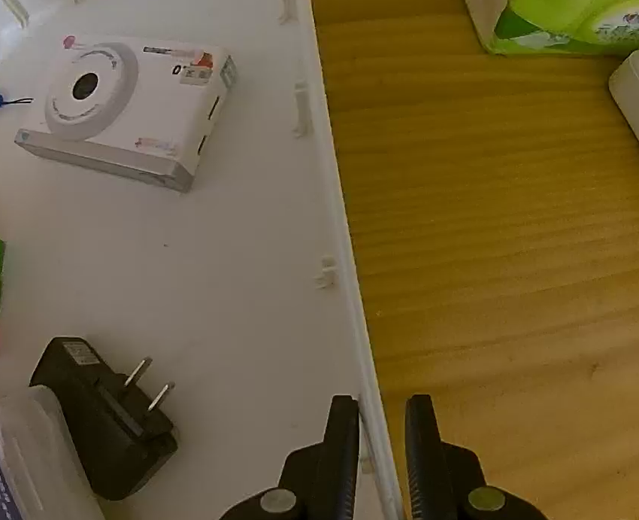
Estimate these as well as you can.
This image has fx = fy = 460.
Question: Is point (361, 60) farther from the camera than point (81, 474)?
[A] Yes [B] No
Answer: A

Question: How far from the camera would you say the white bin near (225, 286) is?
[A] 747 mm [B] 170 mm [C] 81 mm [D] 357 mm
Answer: B

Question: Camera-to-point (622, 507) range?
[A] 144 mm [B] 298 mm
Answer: A

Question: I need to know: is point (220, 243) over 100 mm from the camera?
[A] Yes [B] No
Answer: A

